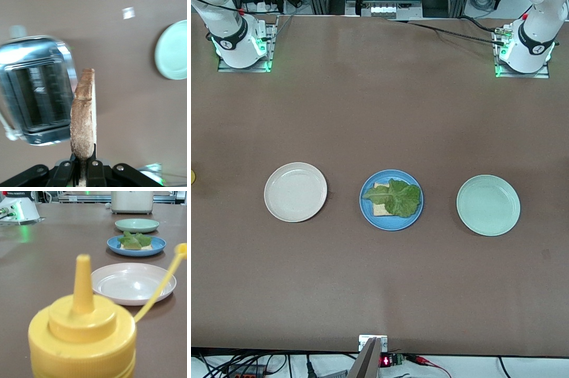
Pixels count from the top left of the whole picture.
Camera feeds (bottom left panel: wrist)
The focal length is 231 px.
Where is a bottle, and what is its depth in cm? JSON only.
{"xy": [82, 363], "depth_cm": 10.8}
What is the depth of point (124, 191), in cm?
134.3
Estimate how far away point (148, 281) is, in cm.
55.1
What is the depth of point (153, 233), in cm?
98.8
